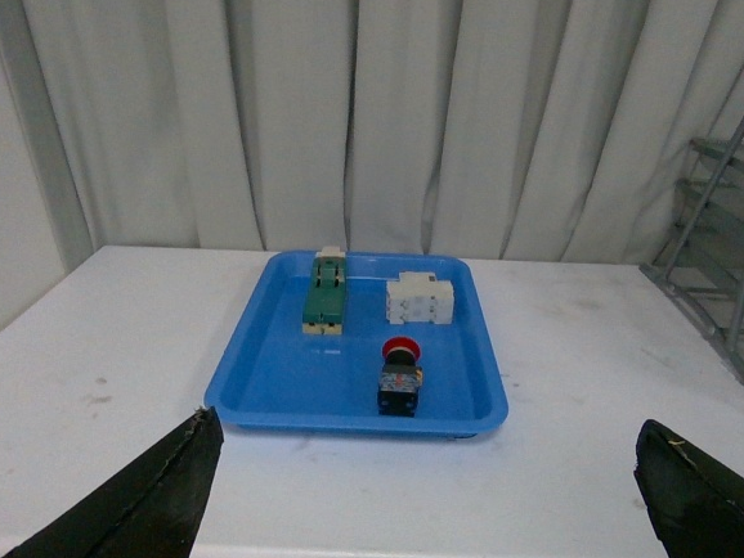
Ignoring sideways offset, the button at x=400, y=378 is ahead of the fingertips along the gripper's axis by 291 millimetres.
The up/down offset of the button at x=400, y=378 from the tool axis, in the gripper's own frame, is 217 millimetres down.
